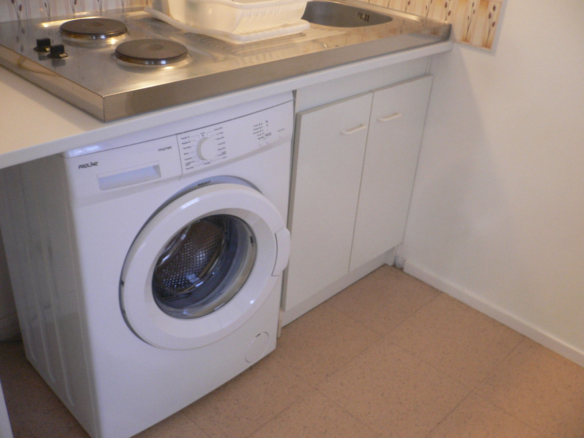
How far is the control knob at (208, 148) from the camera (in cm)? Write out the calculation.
Endpoints: (206, 137), (206, 160)
Real size ≈ 5.1 cm
Size in the image = 160 - 137 = 23 px
Focal length ≈ 590 px
Depth = focal length * real size / size in the image = 590 * 5.1 / 23 = 130.8 cm
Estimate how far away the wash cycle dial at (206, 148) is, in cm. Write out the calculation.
Endpoints: (206, 137), (206, 160)
Real size ≈ 5.1 cm
Size in the image = 160 - 137 = 23 px
Depth = focal length * real size / size in the image = 590 * 5.1 / 23 = 130.8 cm
